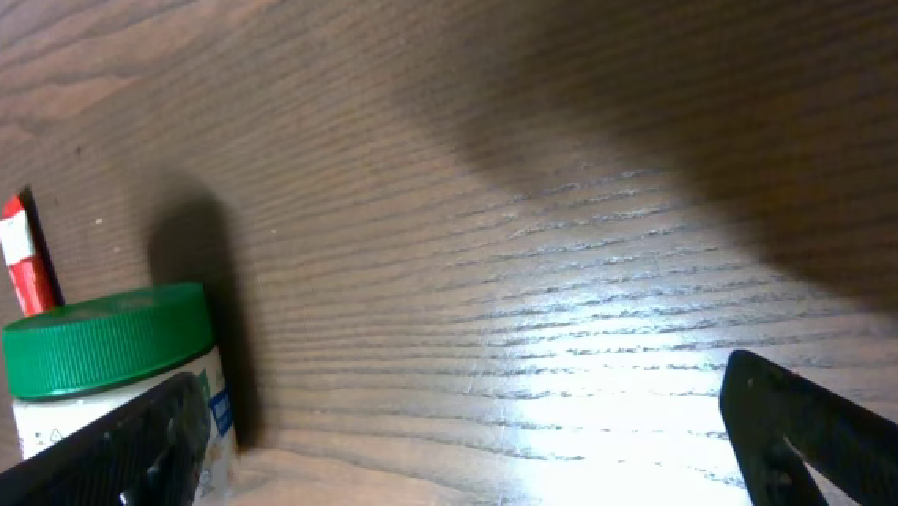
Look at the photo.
1. I want to know the distance between the gripper fingertips and the jar. Answer in centimeters. Leave out the unit.
13.7
